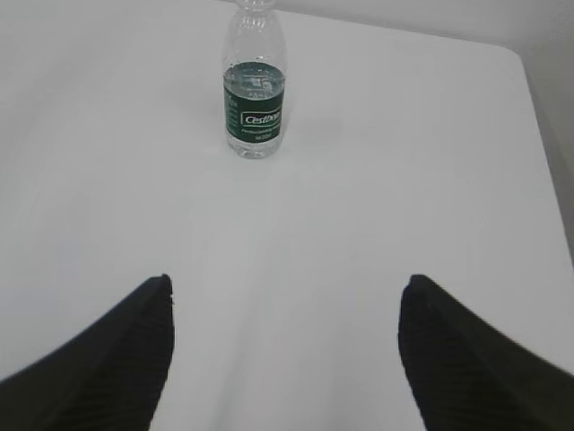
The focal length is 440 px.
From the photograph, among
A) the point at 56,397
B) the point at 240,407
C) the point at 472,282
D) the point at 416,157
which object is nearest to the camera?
the point at 56,397

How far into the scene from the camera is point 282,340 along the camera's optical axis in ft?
1.13

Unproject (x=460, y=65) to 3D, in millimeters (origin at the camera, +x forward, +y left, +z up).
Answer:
(600, -232, 180)

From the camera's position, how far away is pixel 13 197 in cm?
41.2

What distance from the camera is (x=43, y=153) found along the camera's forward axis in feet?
1.47

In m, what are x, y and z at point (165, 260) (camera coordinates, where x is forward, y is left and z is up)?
(0.381, 0.107, -0.053)

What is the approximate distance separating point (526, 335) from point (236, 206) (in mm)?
274

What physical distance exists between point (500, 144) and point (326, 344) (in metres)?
0.32

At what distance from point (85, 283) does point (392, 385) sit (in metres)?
0.26

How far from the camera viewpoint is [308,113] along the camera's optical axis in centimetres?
51.7

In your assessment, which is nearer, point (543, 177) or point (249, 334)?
point (249, 334)

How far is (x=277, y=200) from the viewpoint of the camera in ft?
1.42

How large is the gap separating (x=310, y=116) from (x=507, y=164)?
22.4 cm

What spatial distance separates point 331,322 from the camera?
35.7 centimetres

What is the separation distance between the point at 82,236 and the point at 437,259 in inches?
12.50

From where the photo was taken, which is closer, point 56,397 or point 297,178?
point 56,397

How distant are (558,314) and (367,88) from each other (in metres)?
0.32

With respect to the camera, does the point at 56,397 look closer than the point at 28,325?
Yes

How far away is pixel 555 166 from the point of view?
775 millimetres

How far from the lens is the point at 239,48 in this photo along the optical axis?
1.258 ft

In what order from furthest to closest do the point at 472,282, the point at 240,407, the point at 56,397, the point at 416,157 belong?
1. the point at 416,157
2. the point at 472,282
3. the point at 240,407
4. the point at 56,397

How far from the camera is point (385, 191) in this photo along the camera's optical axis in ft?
1.47

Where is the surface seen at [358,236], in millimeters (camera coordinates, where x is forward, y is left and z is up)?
(412, -65, -35)
